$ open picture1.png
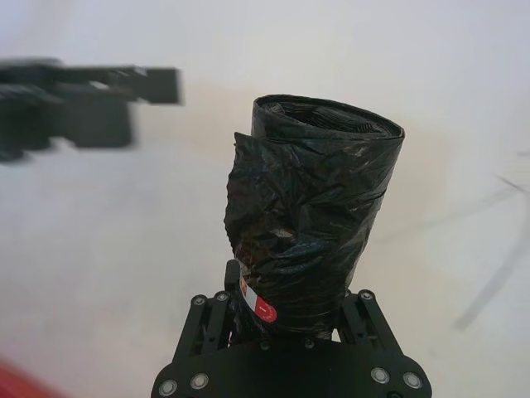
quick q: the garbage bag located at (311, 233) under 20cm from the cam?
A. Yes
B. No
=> A. Yes
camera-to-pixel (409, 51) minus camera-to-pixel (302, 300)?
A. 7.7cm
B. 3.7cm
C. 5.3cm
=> A. 7.7cm
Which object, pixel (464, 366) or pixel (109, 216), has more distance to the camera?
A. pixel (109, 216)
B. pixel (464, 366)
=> A. pixel (109, 216)
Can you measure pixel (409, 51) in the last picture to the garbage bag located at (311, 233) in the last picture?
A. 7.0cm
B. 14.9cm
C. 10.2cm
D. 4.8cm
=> B. 14.9cm
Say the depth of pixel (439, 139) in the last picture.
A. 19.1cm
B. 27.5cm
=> A. 19.1cm
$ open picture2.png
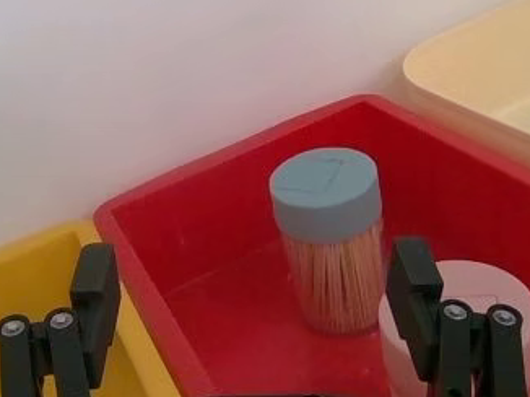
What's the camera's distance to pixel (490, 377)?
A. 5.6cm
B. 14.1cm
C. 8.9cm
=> B. 14.1cm
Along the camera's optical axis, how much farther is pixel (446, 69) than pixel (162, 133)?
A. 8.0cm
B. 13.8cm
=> A. 8.0cm
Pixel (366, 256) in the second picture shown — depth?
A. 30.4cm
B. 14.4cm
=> A. 30.4cm
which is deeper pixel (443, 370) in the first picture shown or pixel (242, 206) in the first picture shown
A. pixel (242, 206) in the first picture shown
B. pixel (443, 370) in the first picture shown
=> B. pixel (443, 370) in the first picture shown
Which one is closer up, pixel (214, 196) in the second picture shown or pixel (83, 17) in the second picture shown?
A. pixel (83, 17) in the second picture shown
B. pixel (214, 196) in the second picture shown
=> A. pixel (83, 17) in the second picture shown
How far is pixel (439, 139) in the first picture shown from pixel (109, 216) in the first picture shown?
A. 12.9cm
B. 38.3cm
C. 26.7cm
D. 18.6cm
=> C. 26.7cm
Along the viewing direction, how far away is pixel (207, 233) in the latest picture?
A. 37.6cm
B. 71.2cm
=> A. 37.6cm
